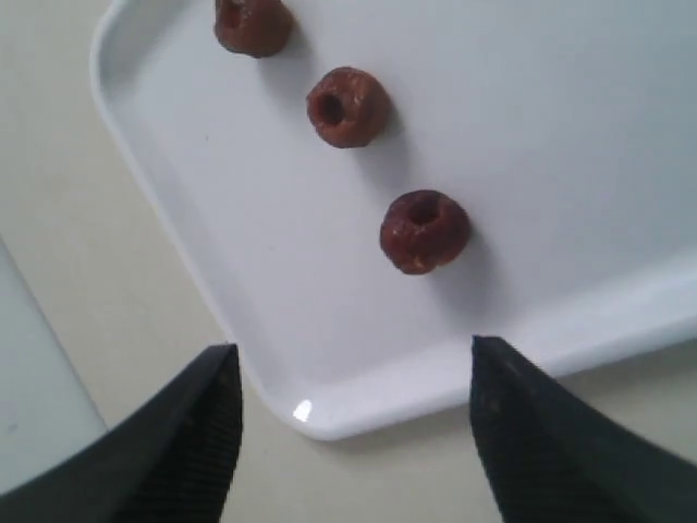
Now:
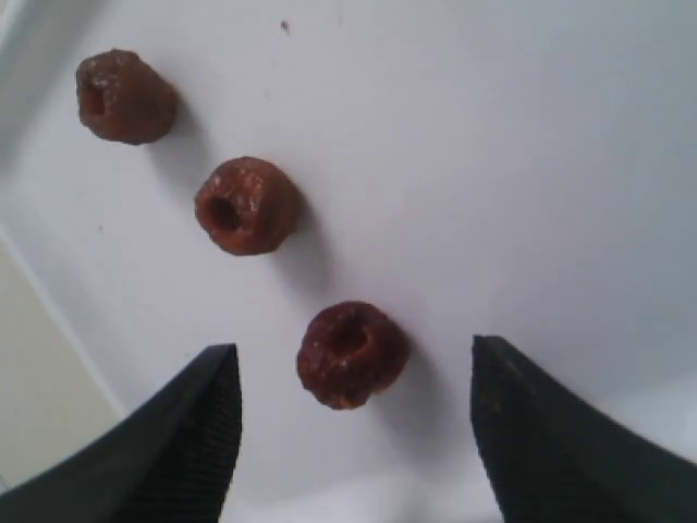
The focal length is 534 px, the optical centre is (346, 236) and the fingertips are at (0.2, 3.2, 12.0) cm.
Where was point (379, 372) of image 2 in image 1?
[446, 246]
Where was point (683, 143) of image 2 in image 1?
out of view
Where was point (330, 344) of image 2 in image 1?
[409, 216]
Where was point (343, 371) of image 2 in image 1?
[420, 234]
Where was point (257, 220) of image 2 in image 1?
[359, 113]
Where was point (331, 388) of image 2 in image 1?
[407, 250]
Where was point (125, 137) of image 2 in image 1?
[249, 50]
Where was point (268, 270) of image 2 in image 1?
[356, 166]
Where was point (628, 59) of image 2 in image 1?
out of view
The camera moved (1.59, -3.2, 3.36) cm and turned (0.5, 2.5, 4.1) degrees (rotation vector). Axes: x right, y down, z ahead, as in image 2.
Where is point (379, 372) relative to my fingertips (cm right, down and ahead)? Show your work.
Same point in image 1: (446, 246)
Lens distortion: small
Corrected for the turn = (446, 246) rotated by (-0.5, -2.5, -4.1) degrees = (423, 244)
Parallax in y = 244 − 372 = -128 px
Pixels from centre = 244 − 236 = 8 px
Depth = (focal length × move down − pixels from centre × move ahead) ÷ parallax = (534 × (-3.2) − 8 × 3.36) ÷ (-128) = (-1708.8 − 26.88) ÷ (-128) = -1735.68 ÷ (-128) = 13.6 cm
Right of the camera = (x − centre x) × depth ÷ focal length = (379 − 346) × 13.6 ÷ 534 = 0.8 cm
Down from the camera = (y − centre y) × depth ÷ focal length = (372 − 236) × 13.6 ÷ 534 = 3.5 cm
From the fingertips = (right, down, depth) − fingertips = (0.8, 3.5, 13.6) − (0.2, 3.2, 12.0) = (0.6, 0.3, 1.6) cm
Would the fingertips close on that exact spot? maybe
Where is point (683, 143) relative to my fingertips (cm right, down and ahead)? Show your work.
Same point in image 1: out of view, so can't triangulate
Depth by eye ≈ 10.1 cm
Right of the camera = (x − centre x) × depth ÷ focal length = (683 − 346) × 10.1 ÷ 534 = 6.4 cm
Down from the camera = (y − centre y) × depth ÷ focal length = (143 − 236) × 10.1 ÷ 534 = -1.8 cm
From the fingertips = (right, down, depth) − fingertips = (6.4, -1.8, 10.1) − (0.2, 3.2, 12.0) = (6.2, -5.0, -1.9) cm
Would the fingertips close on that exact spot? no
